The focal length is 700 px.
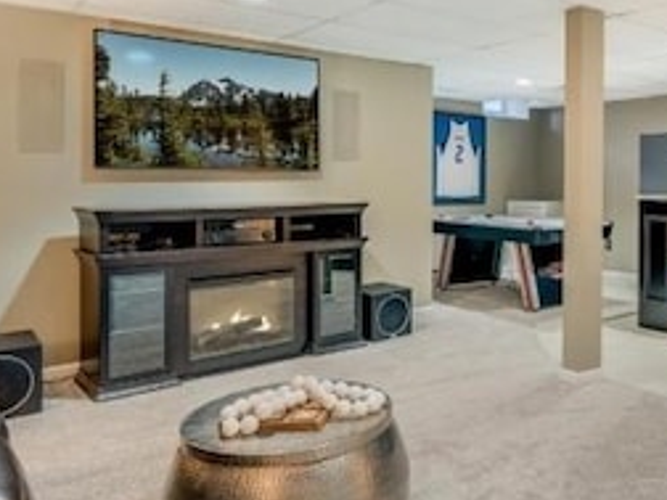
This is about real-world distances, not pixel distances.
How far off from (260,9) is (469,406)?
2759 mm

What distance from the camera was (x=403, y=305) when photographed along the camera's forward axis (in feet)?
18.2

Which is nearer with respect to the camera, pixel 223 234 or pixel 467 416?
pixel 467 416

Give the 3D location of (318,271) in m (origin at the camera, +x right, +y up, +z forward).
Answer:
(-0.05, -0.14, 5.14)

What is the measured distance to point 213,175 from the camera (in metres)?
5.45

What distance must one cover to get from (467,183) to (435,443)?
6.35 m

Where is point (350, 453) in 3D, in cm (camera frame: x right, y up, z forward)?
(8, -61, 221)

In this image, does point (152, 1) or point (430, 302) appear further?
point (430, 302)

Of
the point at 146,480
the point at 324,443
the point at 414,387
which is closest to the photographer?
the point at 324,443

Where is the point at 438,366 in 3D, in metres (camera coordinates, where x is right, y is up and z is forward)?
(0.72, -0.76, 4.63)

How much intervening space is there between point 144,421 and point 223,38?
282cm

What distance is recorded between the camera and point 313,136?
5.76m

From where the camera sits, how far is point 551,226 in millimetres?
6414

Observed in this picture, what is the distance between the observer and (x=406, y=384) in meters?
4.26

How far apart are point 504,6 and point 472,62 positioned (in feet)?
6.50

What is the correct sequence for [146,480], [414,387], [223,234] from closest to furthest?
[146,480] → [414,387] → [223,234]

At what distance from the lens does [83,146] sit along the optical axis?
5.02 metres

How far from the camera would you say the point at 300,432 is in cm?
233

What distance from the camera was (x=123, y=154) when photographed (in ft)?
16.7

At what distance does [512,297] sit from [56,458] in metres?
4.71

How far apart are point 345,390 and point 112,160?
3.10m

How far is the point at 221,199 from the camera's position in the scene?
5.51 m

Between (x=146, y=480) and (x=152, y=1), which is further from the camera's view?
(x=152, y=1)
